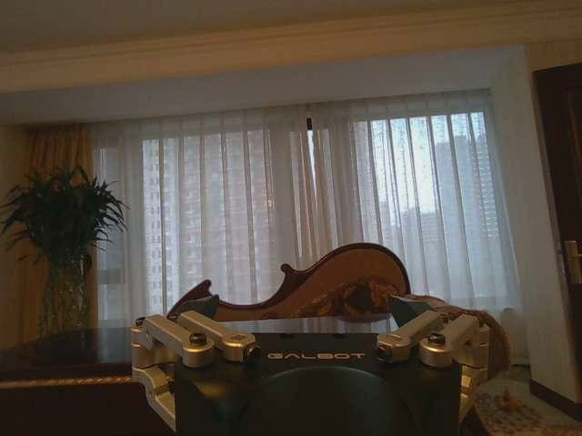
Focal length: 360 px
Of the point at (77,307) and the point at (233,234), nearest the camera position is the point at (77,307).
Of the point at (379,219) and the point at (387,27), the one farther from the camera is the point at (379,219).
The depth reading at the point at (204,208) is 3.09m.
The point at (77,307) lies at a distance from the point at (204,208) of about 1.22m.
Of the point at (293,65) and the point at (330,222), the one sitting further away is the point at (330,222).
